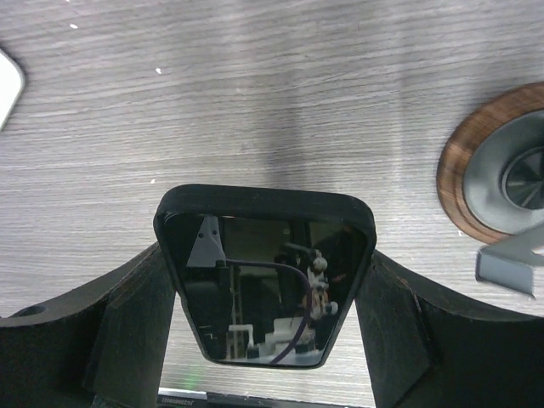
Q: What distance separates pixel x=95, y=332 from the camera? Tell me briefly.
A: Approximately 2.9 inches.
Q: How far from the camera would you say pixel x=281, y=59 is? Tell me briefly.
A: 7.2 inches from the camera.
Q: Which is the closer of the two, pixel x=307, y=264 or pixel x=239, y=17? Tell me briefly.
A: It looks like pixel x=307, y=264 is nearer.
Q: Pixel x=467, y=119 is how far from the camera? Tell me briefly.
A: Pixel x=467, y=119 sits about 6.9 inches away.
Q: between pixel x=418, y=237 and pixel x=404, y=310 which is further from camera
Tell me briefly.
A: Probably pixel x=418, y=237.
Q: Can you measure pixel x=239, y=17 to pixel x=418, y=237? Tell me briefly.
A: Straight line: 6.6 inches.
